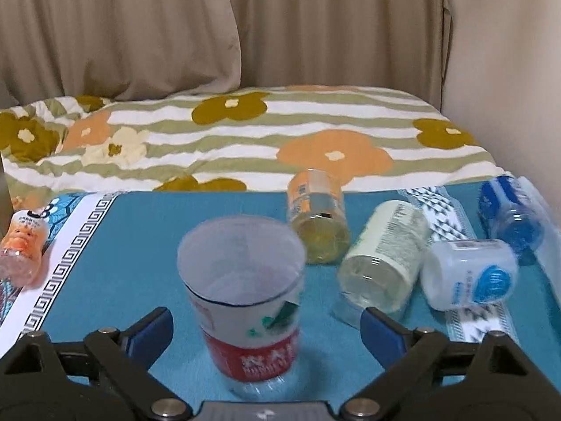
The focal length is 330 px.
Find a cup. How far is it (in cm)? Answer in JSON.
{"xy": [244, 309], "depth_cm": 13.7}
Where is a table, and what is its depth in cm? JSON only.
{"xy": [153, 227], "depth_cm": 36.7}
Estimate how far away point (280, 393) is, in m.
0.22
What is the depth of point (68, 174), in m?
0.85
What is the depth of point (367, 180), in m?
0.71
